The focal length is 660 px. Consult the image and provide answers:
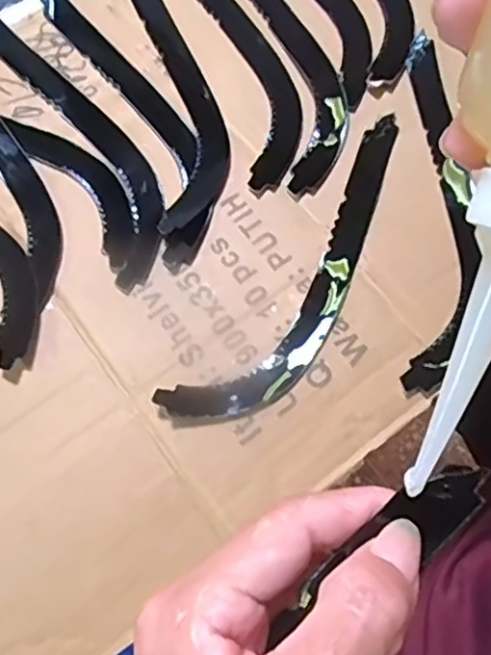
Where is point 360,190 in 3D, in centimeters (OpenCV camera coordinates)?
(6.4, -7.6, 36.3)

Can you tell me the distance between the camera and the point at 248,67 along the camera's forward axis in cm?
40.2

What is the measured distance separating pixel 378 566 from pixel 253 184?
255mm

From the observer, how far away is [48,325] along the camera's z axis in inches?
13.69

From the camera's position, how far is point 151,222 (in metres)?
0.36

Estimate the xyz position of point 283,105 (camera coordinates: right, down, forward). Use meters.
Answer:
(0.023, -0.132, 0.390)

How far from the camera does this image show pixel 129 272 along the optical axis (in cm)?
35.5

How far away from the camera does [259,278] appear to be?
35.4 centimetres

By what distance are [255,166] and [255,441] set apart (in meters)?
0.16

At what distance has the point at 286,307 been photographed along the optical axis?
0.35 meters

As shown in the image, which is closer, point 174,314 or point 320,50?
point 174,314

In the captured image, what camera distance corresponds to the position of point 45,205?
0.37 meters

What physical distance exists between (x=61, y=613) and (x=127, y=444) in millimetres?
79

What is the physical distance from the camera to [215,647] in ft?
0.52

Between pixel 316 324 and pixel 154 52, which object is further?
pixel 154 52

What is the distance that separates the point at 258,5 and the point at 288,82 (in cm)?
6.4

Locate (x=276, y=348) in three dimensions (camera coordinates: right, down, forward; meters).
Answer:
(0.016, 0.010, 0.339)

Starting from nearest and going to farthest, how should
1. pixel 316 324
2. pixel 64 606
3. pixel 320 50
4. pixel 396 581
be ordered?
pixel 396 581, pixel 64 606, pixel 316 324, pixel 320 50

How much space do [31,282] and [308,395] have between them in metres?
0.16

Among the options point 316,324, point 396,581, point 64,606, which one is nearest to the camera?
point 396,581

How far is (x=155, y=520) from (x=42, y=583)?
0.06 m

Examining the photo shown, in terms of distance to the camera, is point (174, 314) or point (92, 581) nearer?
point (92, 581)

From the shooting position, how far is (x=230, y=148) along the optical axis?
1.256ft
